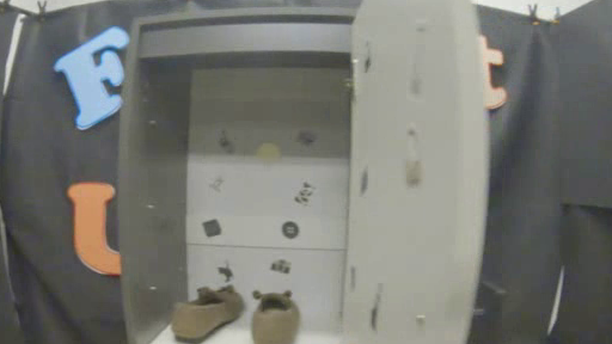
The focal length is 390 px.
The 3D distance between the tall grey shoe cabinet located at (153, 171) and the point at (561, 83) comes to 116.9 cm.
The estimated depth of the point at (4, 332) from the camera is 85.0 cm.
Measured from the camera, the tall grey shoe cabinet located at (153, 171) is 64.5 cm away.
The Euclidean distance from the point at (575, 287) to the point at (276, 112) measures 100.7 cm.
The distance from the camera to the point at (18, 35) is 103.4 cm.
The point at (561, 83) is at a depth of 98.1 cm.
